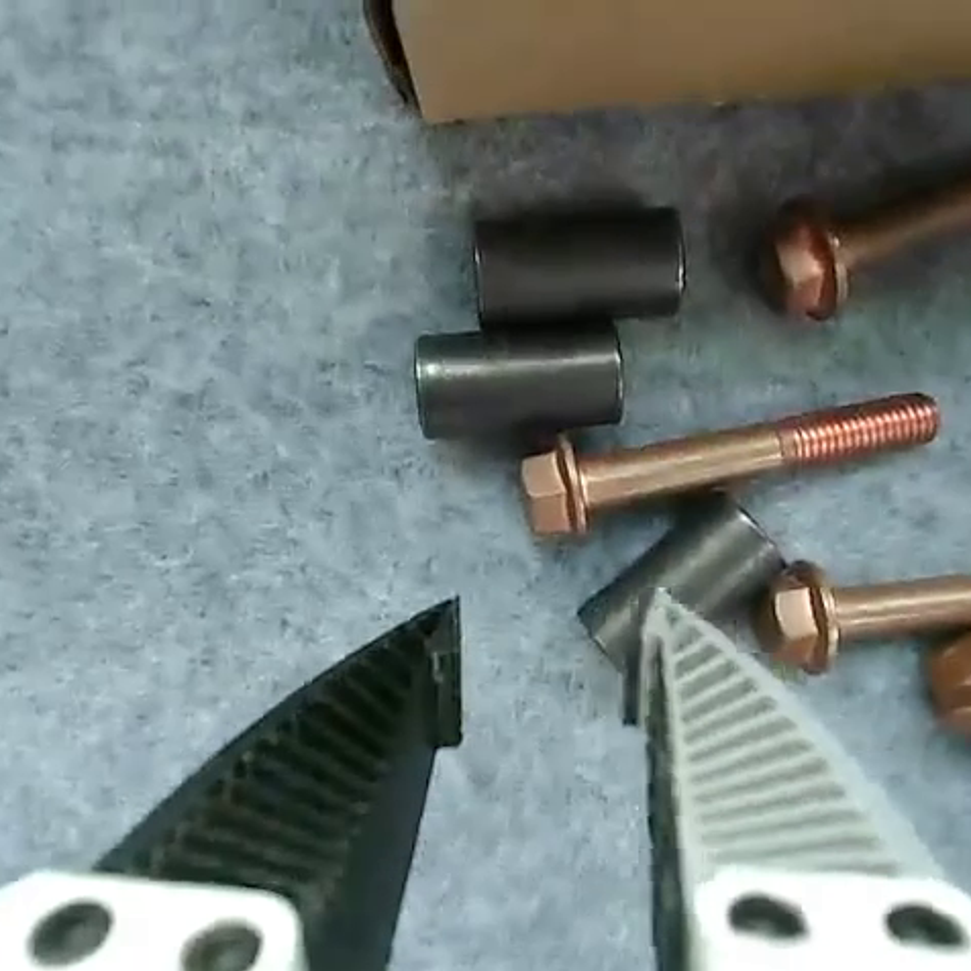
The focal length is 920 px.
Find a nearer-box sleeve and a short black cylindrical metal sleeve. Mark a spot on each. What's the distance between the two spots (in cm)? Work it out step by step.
Nearer-box sleeve: pixel (582, 268), depth ~ 14.3 cm
Short black cylindrical metal sleeve: pixel (696, 572), depth ~ 15.1 cm
Offset in the image plane ~ 5.2 cm
Depth offset = 15.1 - 14.3 = 0.8 cm
Total distance = sqrt(offset in the image plane**2 + depth offset**2) = sqrt(5.2**2 + 0.8**2) = 5.3 cm
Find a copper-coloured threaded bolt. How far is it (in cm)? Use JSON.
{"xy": [965, 600], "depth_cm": 16.0}
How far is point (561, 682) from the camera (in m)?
0.169
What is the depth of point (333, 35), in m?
0.148
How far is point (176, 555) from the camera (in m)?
0.163
